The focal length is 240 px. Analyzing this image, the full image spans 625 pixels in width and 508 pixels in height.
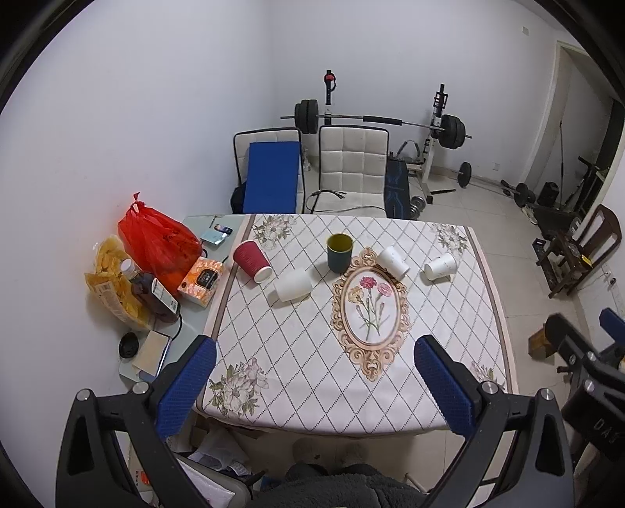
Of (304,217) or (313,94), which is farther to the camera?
(313,94)

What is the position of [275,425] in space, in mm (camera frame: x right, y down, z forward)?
(-88, 359, 442)

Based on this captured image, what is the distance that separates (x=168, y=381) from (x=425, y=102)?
8.318 ft

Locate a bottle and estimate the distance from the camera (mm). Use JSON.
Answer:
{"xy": [154, 291], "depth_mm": 509}

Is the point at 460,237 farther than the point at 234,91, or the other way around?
the point at 234,91

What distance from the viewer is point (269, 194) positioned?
123.6cm

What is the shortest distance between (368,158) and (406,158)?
1.277 metres

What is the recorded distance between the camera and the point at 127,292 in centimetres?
47.7

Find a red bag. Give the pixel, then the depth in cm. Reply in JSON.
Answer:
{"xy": [156, 238], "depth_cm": 58.2}

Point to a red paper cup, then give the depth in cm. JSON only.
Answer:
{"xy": [252, 261], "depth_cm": 65.1}

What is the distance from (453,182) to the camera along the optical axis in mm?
2277

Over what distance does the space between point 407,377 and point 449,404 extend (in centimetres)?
49.6

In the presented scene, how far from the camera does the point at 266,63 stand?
4.578ft

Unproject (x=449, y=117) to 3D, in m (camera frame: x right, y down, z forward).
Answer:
(1.159, -1.256, 1.522)

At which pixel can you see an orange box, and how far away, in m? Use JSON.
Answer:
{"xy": [201, 278], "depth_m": 0.639}

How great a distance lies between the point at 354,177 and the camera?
1358 millimetres

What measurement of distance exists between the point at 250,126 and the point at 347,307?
141.3 centimetres

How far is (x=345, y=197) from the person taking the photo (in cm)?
139.1

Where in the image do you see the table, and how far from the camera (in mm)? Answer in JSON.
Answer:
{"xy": [297, 364], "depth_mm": 535}

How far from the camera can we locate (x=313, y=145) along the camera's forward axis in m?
2.261

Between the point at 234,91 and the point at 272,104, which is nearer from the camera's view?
the point at 234,91

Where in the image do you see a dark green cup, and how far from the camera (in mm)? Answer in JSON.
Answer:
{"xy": [339, 252], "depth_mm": 614}

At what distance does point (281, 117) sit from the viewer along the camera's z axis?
184.7 cm
